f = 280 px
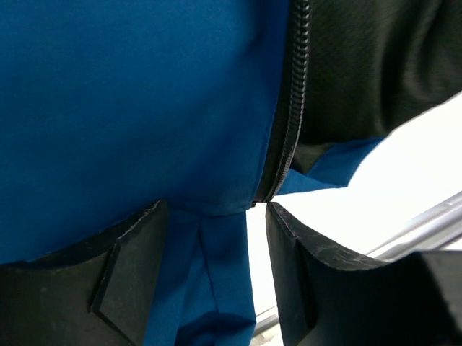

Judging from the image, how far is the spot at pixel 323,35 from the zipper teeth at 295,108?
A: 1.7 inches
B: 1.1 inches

B: 1.1 inches

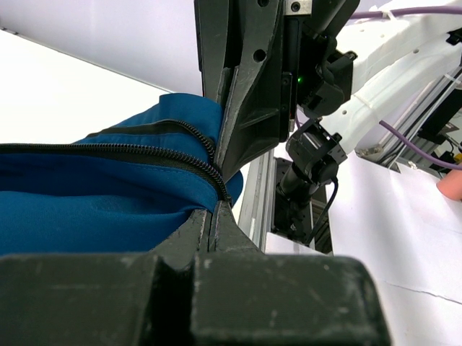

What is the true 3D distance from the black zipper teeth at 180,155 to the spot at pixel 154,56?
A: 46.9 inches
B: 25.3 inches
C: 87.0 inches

B: 25.3 inches

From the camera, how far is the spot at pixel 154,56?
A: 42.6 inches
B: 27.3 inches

B: 27.3 inches

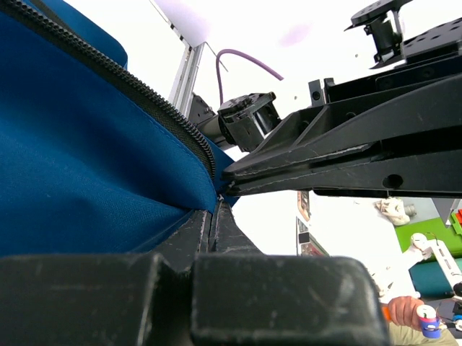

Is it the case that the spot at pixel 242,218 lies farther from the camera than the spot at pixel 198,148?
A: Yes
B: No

A: Yes

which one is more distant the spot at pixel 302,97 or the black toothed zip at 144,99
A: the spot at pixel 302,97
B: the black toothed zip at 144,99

A: the spot at pixel 302,97

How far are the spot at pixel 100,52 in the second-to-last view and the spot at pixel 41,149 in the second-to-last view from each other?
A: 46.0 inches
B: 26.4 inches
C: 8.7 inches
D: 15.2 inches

B: 26.4 inches

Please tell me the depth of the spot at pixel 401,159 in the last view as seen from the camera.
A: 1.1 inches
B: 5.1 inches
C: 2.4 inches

B: 5.1 inches

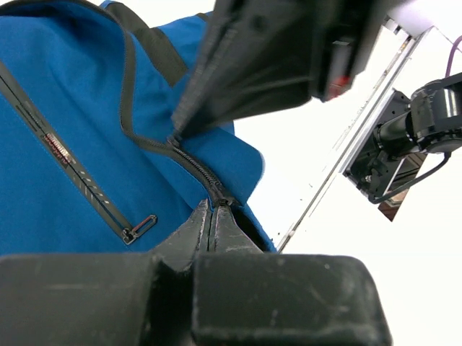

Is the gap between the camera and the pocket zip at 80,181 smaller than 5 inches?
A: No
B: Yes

A: No

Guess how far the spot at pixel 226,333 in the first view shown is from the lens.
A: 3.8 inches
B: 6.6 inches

B: 6.6 inches

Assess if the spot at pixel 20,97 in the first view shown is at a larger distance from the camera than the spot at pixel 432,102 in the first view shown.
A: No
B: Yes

A: No

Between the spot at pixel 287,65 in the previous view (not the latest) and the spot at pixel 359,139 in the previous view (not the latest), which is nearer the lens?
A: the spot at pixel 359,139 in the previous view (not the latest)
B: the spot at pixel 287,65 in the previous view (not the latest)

A: the spot at pixel 359,139 in the previous view (not the latest)

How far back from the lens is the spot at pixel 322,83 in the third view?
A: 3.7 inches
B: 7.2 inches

B: 7.2 inches

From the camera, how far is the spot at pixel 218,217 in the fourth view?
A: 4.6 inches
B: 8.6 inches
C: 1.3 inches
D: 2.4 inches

A: 4.6 inches

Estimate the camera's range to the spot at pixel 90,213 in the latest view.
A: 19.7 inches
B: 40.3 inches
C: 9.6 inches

C: 9.6 inches

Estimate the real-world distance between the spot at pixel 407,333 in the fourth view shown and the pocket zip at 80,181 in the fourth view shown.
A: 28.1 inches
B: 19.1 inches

B: 19.1 inches

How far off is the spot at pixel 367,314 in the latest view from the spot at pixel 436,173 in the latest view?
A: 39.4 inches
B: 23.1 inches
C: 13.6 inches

B: 23.1 inches

